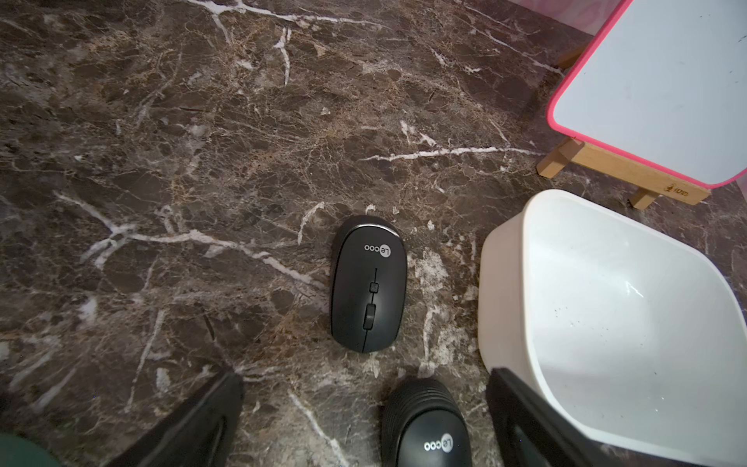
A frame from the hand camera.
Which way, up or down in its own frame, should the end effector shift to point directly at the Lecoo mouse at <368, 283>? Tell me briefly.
It's down.
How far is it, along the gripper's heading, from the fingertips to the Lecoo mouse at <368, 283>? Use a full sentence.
Only counting the approach direction, the Lecoo mouse at <368, 283> is forward of the fingertip plane by 8.8 cm.
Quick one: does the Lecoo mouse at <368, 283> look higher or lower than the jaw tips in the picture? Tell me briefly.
In the picture, the Lecoo mouse at <368, 283> appears higher than the jaw tips.
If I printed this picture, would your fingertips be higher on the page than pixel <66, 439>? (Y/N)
Y.
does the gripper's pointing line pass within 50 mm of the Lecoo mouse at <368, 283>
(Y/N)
Y
